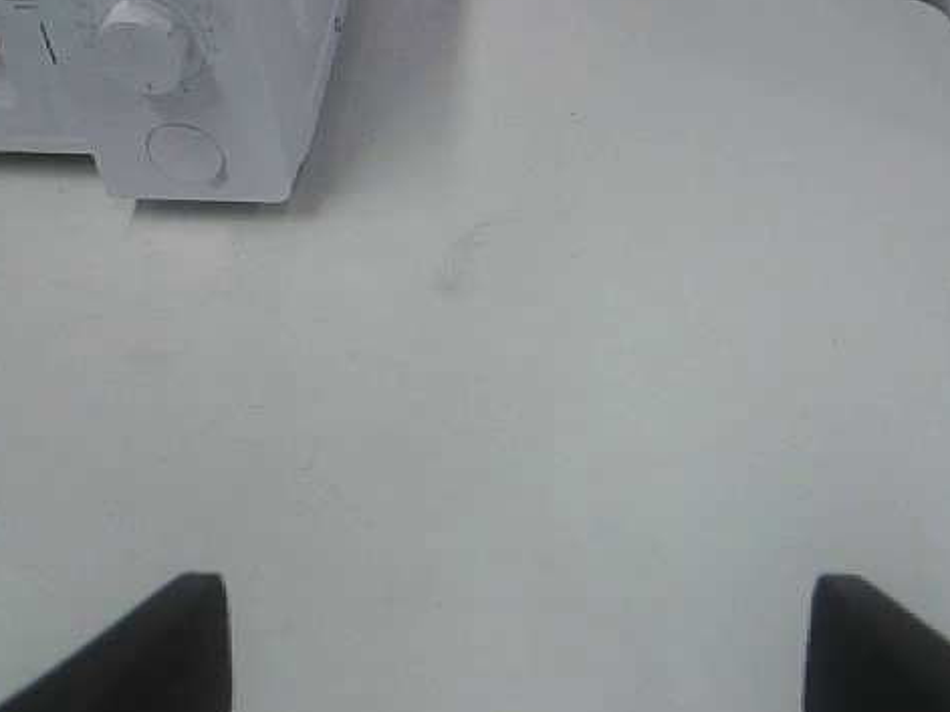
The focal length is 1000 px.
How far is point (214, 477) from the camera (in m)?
0.420
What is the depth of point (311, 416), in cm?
44.2
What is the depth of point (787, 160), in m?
0.569
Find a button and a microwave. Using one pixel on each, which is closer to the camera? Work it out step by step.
Button: pixel (184, 152), depth ≈ 48.9 cm
Microwave: pixel (170, 57), depth ≈ 43.2 cm
Compare the depths: 43.2 < 48.9
Closer to the camera: microwave
